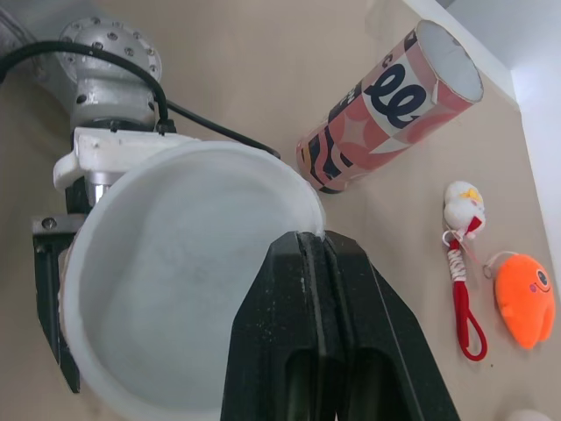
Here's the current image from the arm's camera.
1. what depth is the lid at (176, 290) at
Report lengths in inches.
3.9 inches
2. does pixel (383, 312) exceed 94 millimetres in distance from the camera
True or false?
false
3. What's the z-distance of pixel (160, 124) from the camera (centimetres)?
21.5 centimetres
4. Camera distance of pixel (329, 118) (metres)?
0.287 metres
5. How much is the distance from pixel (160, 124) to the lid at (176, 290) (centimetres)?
14.7 centimetres
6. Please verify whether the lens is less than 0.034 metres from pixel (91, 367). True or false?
false
